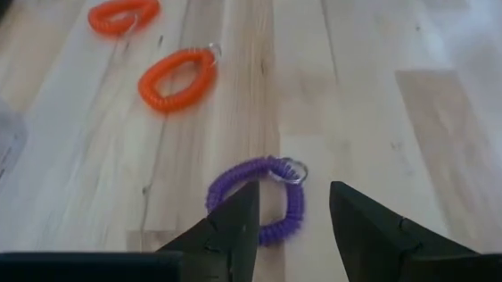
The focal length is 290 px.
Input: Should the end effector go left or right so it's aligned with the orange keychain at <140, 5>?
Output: left
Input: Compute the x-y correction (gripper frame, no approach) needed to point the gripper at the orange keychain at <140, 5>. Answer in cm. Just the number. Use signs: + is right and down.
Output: (-13.1, -8.6)
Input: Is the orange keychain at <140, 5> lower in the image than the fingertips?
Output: No.
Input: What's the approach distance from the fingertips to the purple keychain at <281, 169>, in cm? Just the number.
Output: 6.5
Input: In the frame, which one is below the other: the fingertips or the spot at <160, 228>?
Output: The spot at <160, 228>.
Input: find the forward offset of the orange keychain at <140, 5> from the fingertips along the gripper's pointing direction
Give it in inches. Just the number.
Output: 7.7
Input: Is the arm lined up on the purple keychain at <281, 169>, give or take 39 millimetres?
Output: Yes.
